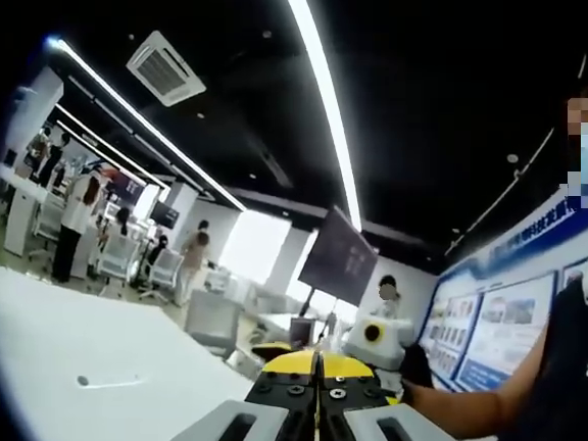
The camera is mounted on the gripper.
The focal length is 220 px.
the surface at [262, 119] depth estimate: 2.45 meters
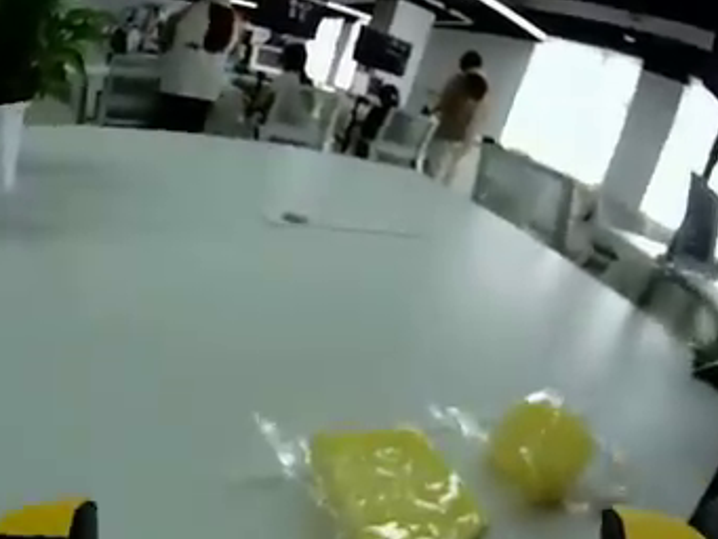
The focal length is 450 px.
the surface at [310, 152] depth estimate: 1.18 meters
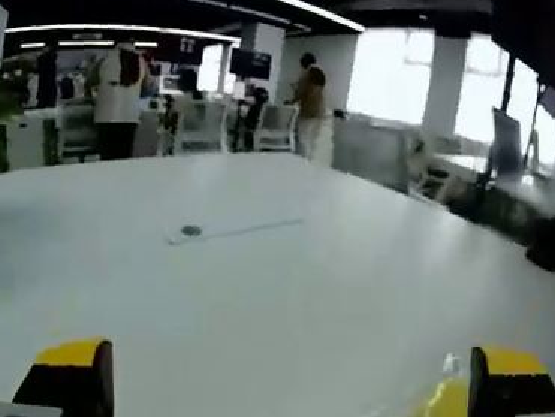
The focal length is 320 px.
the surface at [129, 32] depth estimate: 5.71 meters
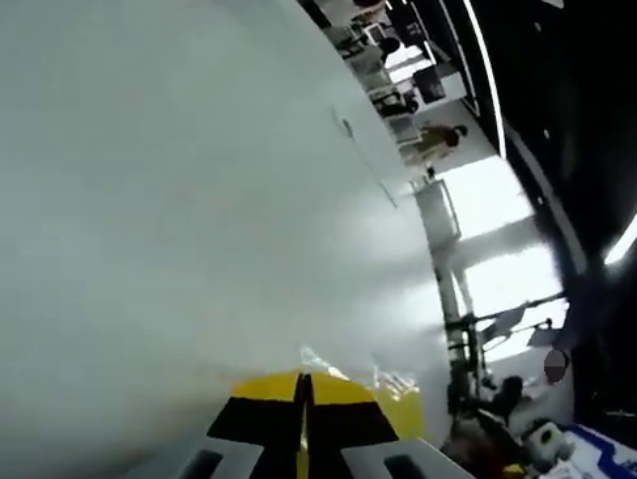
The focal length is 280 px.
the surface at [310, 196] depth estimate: 0.26 meters
